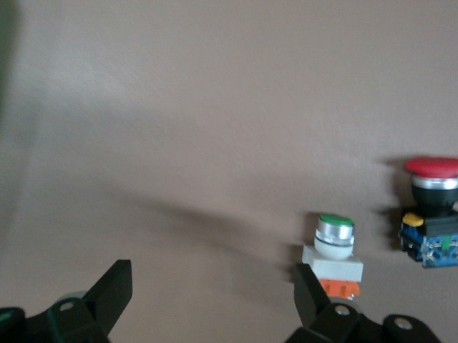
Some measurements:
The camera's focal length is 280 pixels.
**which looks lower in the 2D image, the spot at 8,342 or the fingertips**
The spot at 8,342.

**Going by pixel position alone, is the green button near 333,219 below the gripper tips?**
No.

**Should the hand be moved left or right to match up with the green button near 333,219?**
Right.

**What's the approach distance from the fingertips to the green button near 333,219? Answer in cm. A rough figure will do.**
5 centimeters.

